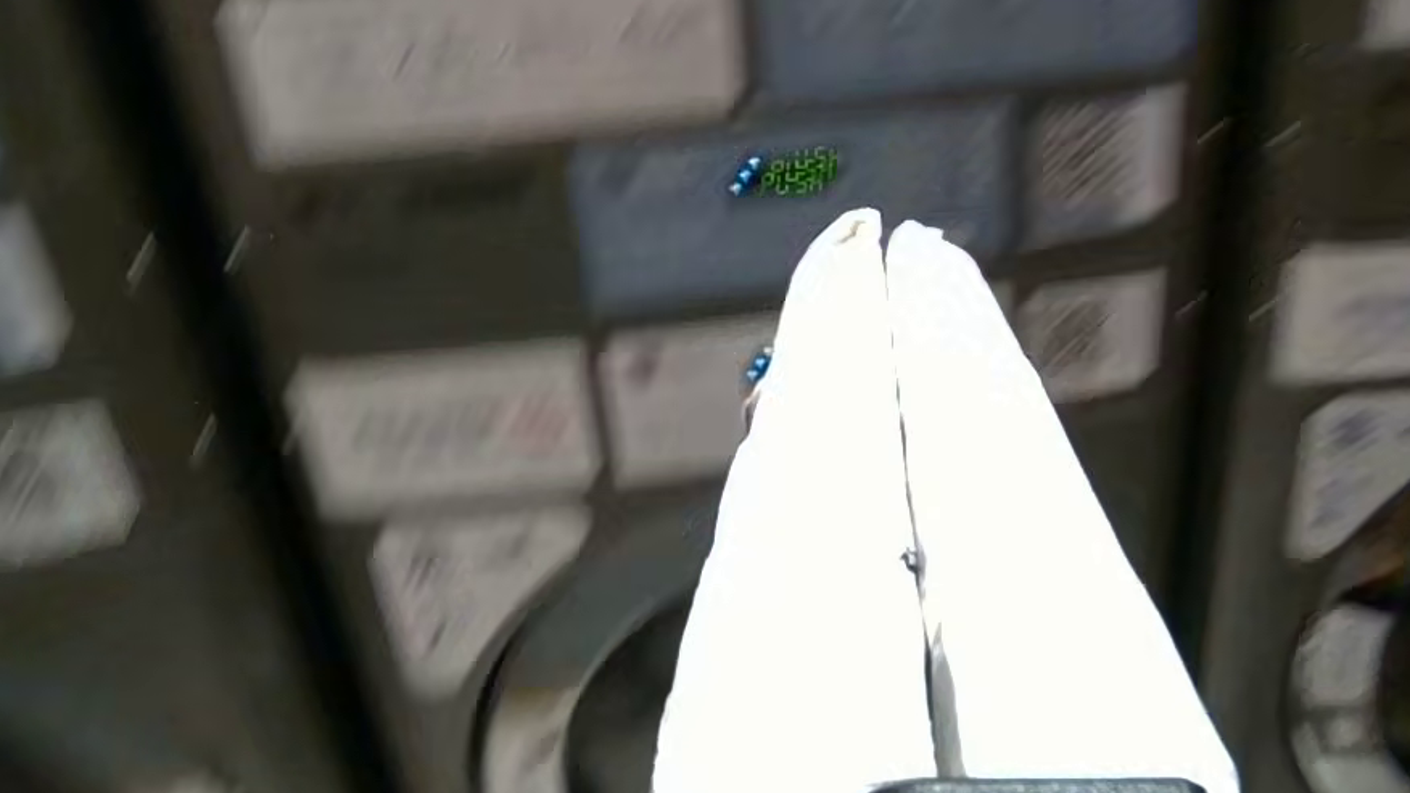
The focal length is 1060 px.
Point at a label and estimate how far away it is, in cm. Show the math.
Location: (403, 58)
Edges: (232, 72), (741, 29)
Apparent span = √((741 - 232)² + (72 - 29)²) = 511 px
Real span ≈ 29.5 cm
Depth = focal length × real span / apparent span = 1060 × 29.5 / 511 = 61.2 cm
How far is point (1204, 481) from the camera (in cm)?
89.9
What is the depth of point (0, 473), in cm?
69.1
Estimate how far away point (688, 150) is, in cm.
66.1
